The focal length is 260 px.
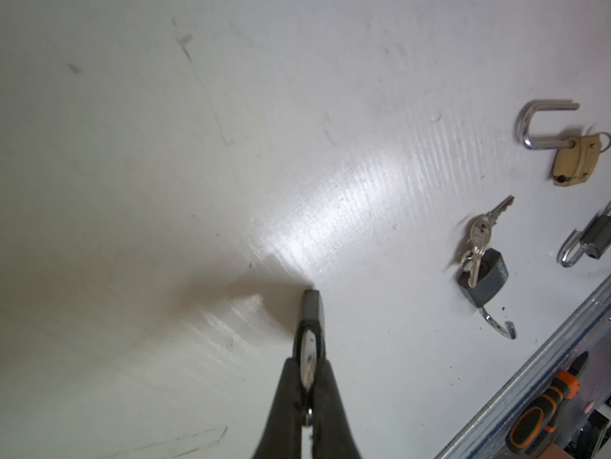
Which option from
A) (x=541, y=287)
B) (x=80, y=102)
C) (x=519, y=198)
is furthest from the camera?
(x=541, y=287)

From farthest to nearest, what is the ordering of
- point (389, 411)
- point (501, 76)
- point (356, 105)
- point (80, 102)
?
point (389, 411) → point (501, 76) → point (356, 105) → point (80, 102)

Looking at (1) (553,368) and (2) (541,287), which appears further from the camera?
(1) (553,368)

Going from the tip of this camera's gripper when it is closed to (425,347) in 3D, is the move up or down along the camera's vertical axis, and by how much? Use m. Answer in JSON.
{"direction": "down", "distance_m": 0.031}

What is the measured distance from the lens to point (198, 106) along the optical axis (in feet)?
0.265

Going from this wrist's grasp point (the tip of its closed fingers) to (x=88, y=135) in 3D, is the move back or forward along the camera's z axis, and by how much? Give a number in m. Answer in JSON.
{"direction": "back", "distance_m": 0.021}

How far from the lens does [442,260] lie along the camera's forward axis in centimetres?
16.0

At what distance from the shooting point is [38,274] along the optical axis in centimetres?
8.0

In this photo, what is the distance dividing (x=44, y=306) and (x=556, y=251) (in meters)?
0.336

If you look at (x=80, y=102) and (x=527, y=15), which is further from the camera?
(x=527, y=15)

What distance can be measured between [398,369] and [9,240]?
8.21 inches

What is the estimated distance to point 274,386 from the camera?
13.8 centimetres

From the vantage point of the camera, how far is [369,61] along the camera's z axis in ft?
0.317

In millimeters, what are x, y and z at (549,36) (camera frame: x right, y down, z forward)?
(127, -93, 130)

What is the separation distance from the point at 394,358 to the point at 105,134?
19.1 cm

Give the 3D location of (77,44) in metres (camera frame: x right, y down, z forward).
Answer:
(-0.059, -0.044, 0.066)

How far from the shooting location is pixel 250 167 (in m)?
0.093

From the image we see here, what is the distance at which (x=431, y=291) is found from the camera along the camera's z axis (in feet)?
0.545

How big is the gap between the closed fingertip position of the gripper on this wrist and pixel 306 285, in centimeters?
3.8

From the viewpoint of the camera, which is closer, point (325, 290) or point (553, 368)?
point (325, 290)

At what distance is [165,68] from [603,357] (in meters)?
0.704

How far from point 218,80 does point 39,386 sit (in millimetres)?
117

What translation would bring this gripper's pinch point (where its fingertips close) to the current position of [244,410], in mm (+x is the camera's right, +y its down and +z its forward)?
(-33, 39, 41)

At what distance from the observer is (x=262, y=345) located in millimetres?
125

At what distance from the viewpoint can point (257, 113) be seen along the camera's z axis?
88 mm

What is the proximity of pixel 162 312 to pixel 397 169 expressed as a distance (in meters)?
0.115

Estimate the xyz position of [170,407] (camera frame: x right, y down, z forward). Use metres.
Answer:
(-0.061, 0.075, 0.116)
